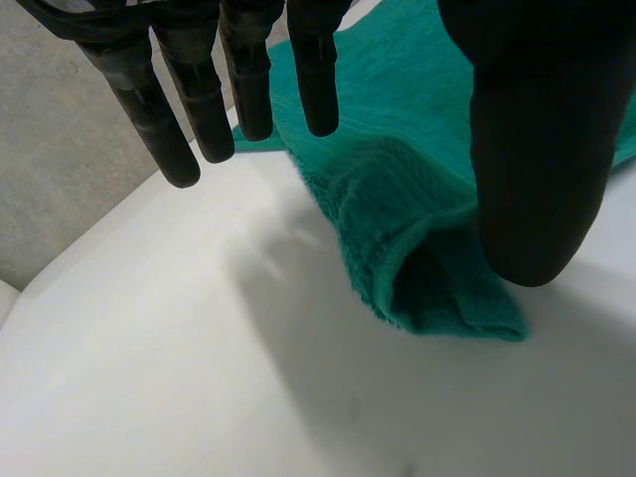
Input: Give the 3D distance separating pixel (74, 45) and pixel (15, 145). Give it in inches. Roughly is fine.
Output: ~6 in.
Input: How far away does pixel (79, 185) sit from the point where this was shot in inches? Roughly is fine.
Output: ~22 in.
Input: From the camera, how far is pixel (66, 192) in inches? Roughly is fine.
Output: ~22 in.
